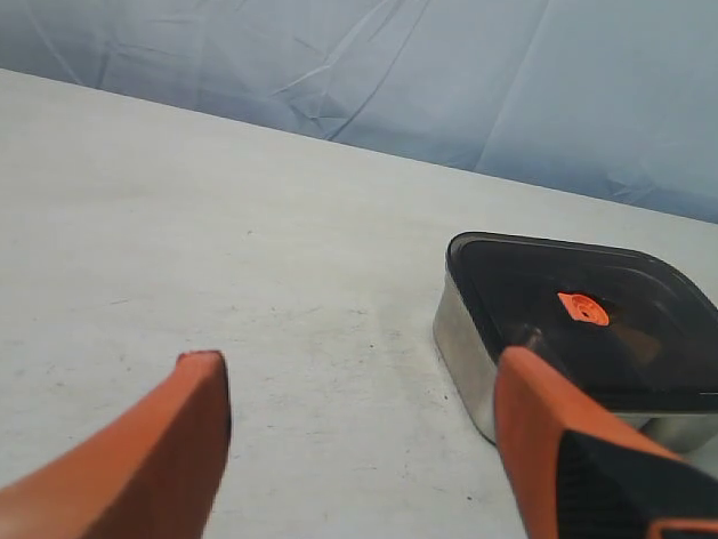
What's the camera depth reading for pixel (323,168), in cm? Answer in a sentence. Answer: The range from the camera to pixel (323,168) is 64.9 cm.
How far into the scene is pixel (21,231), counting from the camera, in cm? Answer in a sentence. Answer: Pixel (21,231) is at a depth of 41.0 cm.
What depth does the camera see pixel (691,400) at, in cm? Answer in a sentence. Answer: Along the camera's viewing axis, pixel (691,400) is 36.4 cm out.
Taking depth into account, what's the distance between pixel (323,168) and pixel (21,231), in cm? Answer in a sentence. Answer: A straight line from pixel (323,168) to pixel (21,231) would be 32.6 cm long.
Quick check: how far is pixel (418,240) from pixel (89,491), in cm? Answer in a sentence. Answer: From pixel (418,240) to pixel (89,491) it is 51.7 cm.
